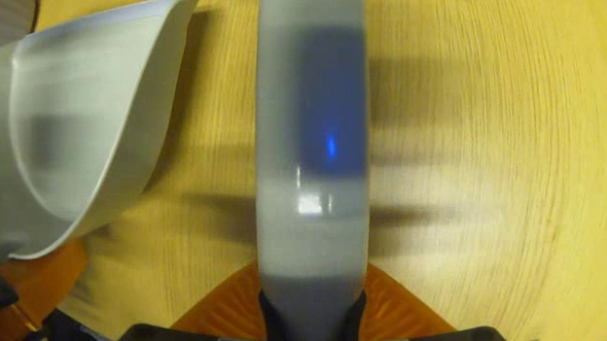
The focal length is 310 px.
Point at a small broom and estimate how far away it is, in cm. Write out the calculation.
Pixel: (311, 133)
Endpoints: (257, 219), (369, 218)
Span in the image = sqrt((369 - 257)^2 + (219 - 218)^2) = 112 px
Real span ≈ 3.6 cm
Distance = focal length * real span / span in the image = 310 * 3.6 / 112 = 10.0 cm
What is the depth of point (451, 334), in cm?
6.6
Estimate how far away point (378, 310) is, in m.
0.09
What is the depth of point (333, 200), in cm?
9.3
